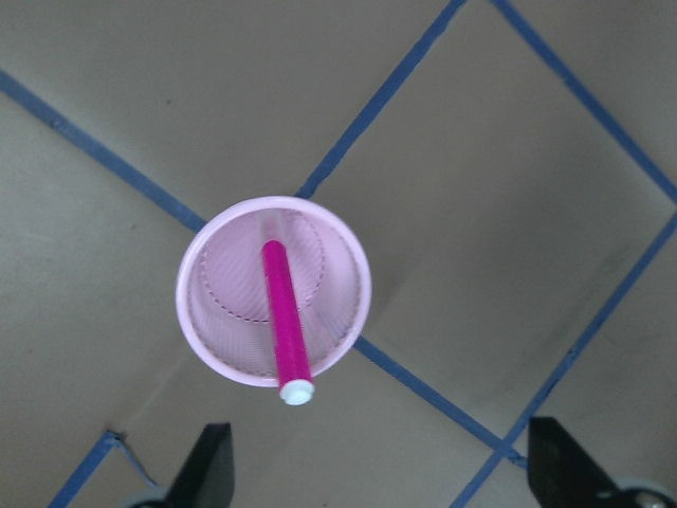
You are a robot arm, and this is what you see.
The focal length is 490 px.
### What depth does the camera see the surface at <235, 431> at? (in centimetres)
33.8 centimetres

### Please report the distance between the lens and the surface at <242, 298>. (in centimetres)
31.9 centimetres

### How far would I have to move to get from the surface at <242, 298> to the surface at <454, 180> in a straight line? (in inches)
6.6 inches

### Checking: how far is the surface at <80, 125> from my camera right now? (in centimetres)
29.0 centimetres

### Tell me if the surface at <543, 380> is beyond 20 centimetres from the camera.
Yes

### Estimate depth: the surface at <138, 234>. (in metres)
0.306 metres

